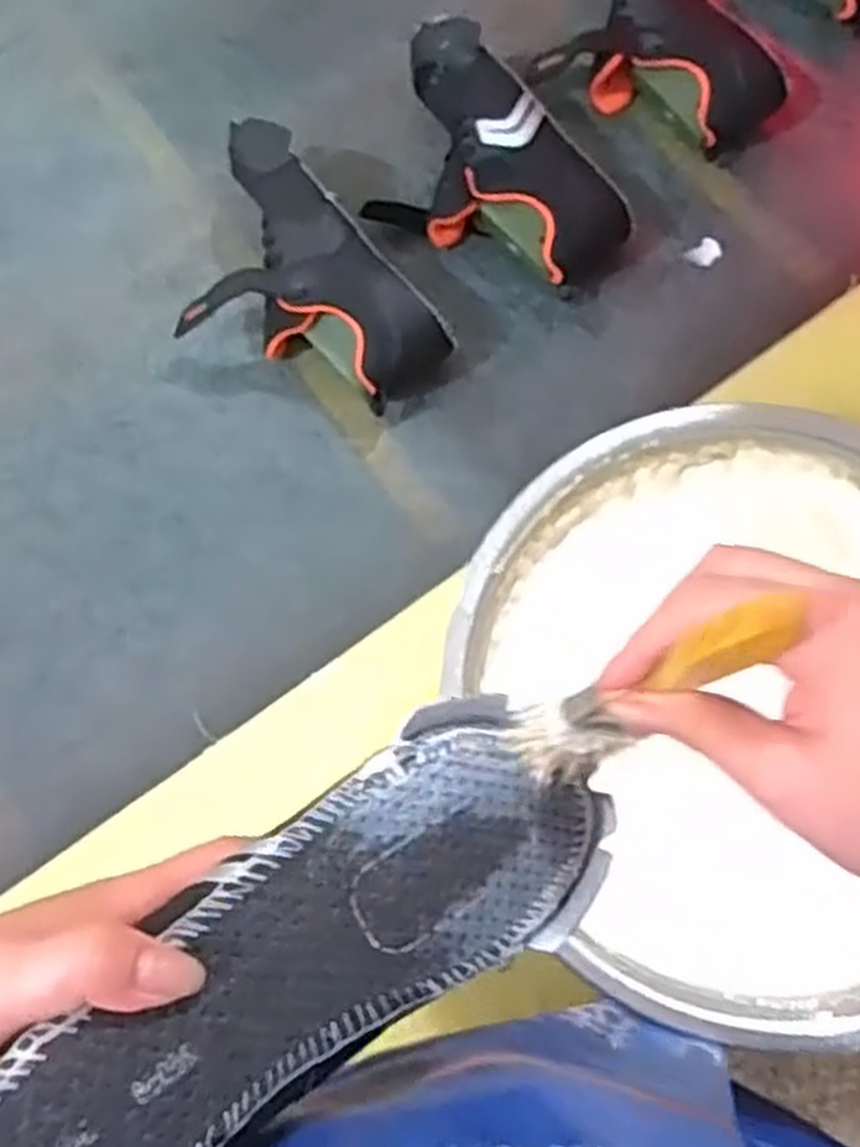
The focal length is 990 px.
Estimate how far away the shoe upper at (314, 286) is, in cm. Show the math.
Opposite edges: (232, 123), (428, 386)
Real size ≈ 24.2 cm
Apparent size = √((428 - 232)² + (386 - 123)²) = 328 px
Distance = focal length · real size / apparent size = 990 · 24.2 / 328 = 73.0 cm
